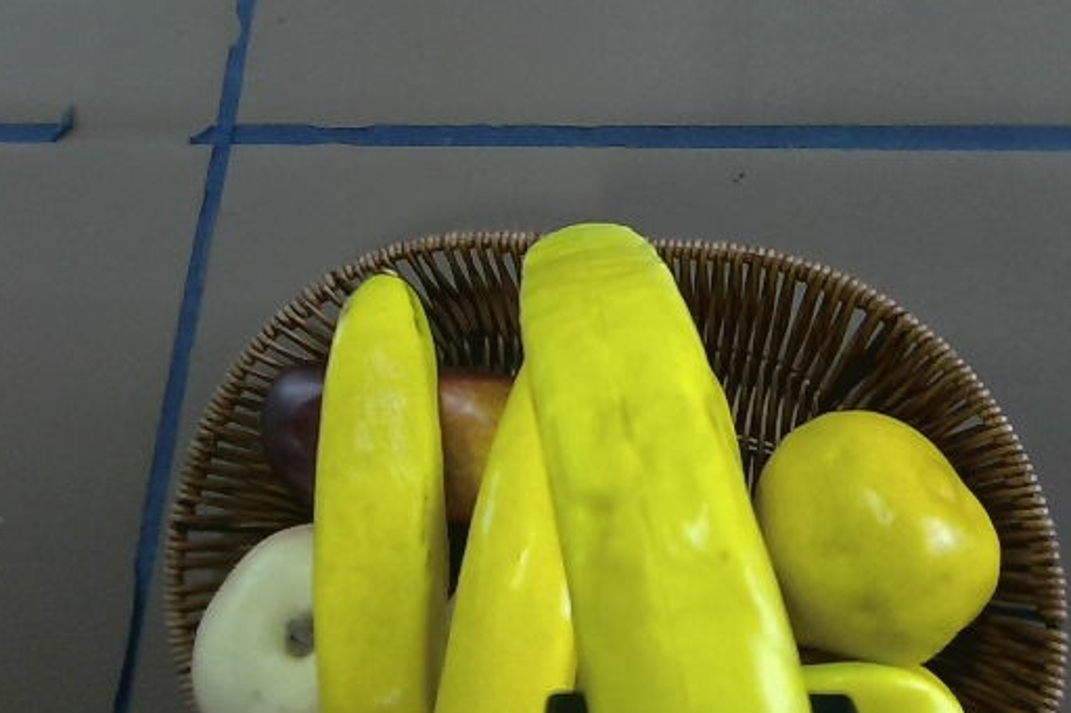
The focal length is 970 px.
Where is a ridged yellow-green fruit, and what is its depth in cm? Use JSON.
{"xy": [685, 645], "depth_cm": 10.8}
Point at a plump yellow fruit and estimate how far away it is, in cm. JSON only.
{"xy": [881, 540], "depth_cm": 27.8}
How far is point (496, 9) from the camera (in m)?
0.438
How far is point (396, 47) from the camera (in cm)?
44.4
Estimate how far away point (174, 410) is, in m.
0.423
